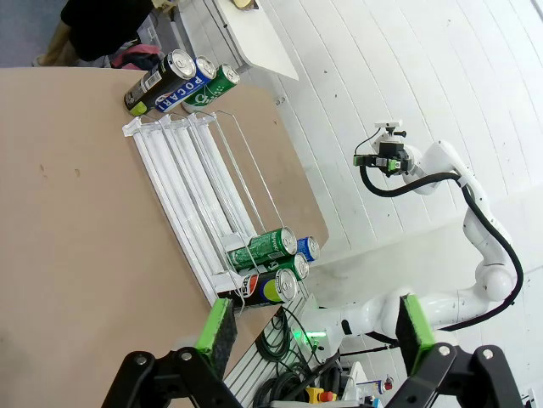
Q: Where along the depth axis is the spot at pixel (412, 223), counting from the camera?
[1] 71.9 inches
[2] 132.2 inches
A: [1]
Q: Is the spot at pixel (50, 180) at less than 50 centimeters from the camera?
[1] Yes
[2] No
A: [1]
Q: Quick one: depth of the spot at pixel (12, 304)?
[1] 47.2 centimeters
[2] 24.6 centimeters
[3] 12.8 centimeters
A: [2]
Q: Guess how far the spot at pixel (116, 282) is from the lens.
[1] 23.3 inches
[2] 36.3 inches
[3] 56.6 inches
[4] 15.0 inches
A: [4]
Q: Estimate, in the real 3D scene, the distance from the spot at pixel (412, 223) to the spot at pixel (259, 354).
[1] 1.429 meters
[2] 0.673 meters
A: [1]
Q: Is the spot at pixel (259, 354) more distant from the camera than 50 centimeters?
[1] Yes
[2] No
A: [1]
